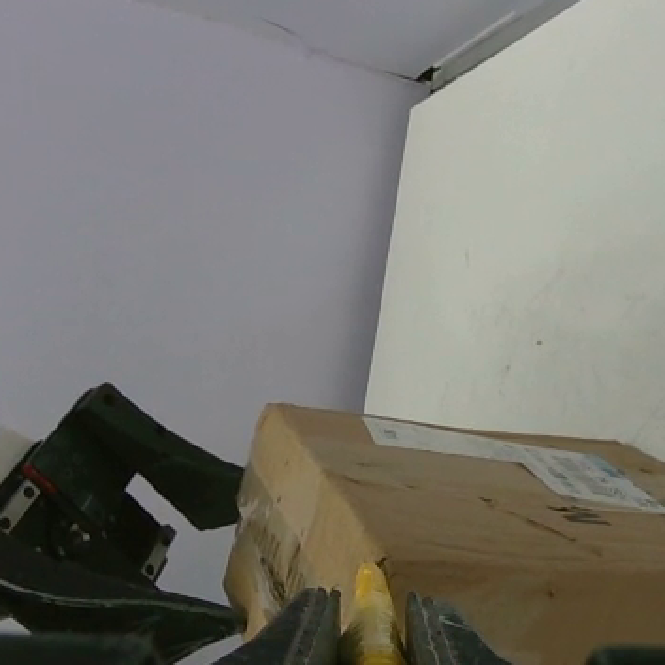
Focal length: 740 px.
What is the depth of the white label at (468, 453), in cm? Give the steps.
Physical span ≈ 12.7 cm
Edge pixels: (372, 434), (640, 488)
Apparent span = √((640 - 372)² + (488 - 434)²) = 273 px
Distance from the camera = focal length · physical span / apparent span = 740 · 12.7 / 273 = 34.4 cm
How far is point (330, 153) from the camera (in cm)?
82.2
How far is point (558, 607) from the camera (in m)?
0.23
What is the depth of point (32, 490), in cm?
35.8
